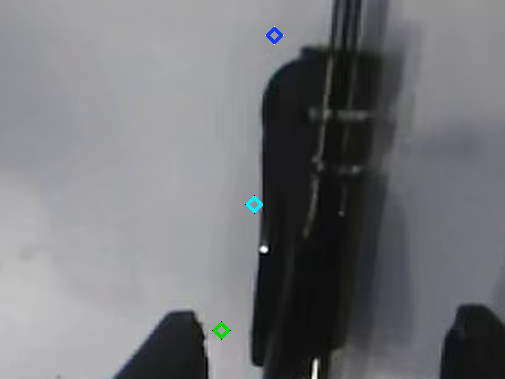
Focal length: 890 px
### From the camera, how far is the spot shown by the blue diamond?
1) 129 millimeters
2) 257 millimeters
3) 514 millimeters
1) 129 millimeters

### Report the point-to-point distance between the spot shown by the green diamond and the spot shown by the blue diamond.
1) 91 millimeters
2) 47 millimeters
2) 47 millimeters

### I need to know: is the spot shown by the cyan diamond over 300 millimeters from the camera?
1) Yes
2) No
2) No

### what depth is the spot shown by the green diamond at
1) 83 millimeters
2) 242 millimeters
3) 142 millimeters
3) 142 millimeters

